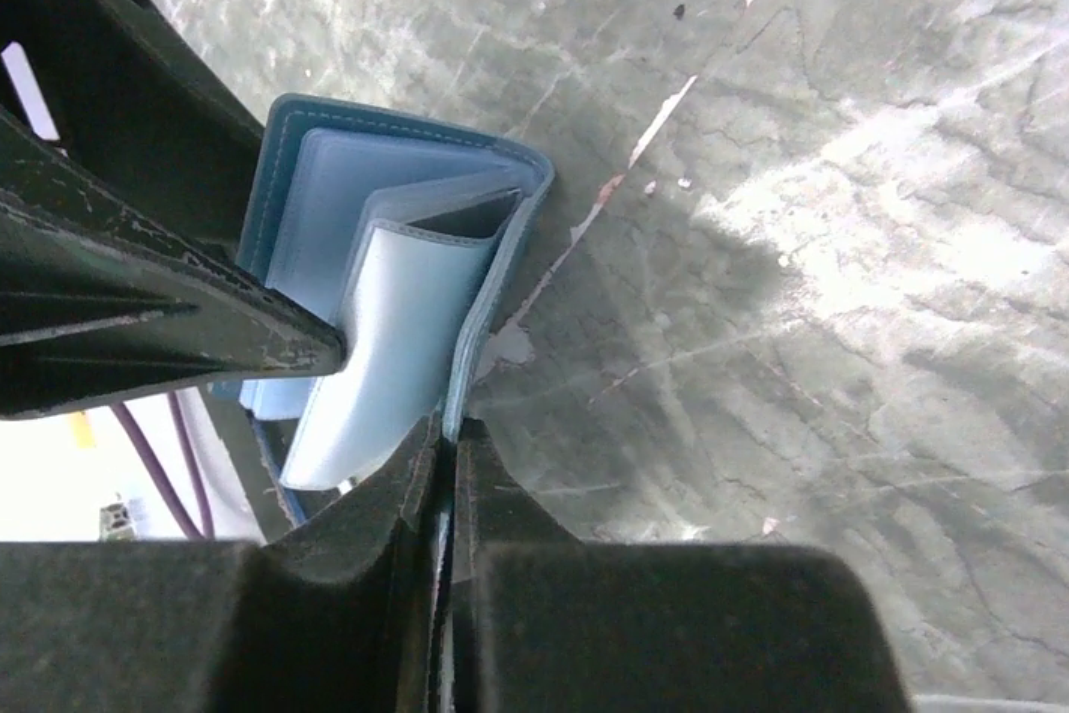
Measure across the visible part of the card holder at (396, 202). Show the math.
Physical span ≈ 9.4 cm
Opposite edges: (340, 480), (416, 117)
Apparent span = √((416 - 340)² + (480 - 117)²) = 371 px
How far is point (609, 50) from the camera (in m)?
0.16
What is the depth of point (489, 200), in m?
0.16
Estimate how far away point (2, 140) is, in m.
0.11
